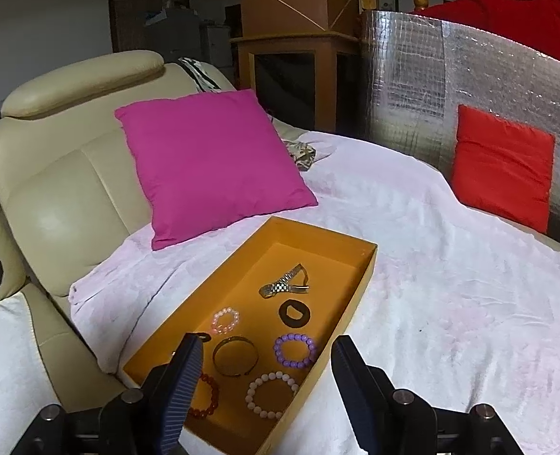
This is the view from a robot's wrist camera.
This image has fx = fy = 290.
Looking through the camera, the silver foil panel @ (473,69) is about 78.5 cm away.
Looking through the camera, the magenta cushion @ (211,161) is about 61.0 cm away.
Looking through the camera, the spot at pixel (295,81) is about 102.9 cm away.
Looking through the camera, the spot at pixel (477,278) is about 46.6 cm away.
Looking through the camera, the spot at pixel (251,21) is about 95.7 cm away.
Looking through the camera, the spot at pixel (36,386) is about 28.1 cm away.
